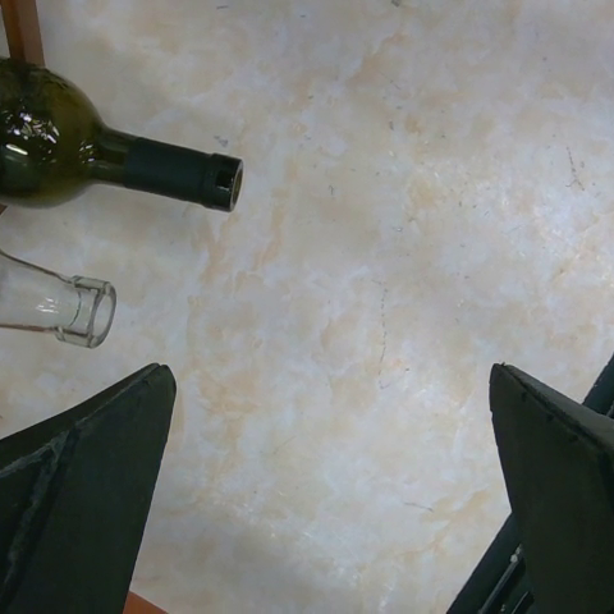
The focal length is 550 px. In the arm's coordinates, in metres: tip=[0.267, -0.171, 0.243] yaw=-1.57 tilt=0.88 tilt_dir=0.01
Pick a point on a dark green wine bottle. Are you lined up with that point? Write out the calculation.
Dark green wine bottle: at (33, 128)
Where the gripper would land if lowered straight down: (330, 339)
Gap right in the image: about -0.148 m
Gap up in the image: about 0.109 m
Image right, in the arm's axes = (cos(yaw), sin(yaw)) = (cos(-1.57), sin(-1.57)) = (0.001, -1.000)
Image up, in the arm's axes = (-sin(yaw), cos(yaw)) = (1.000, 0.001)
Move = gap right * image right + gap up * image up = -0.148 * (0.001, -1.000) + 0.109 * (1.000, 0.001) = (0.109, 0.148) m
New position = tip + move = (0.267, -0.171) + (0.109, 0.148) = (0.376, -0.023) m
Distance to move = sqrt(0.109^2 + 0.148^2) = 0.184 m
Lined up (within 0.02 m)? 0.184 >= 0.02, so no
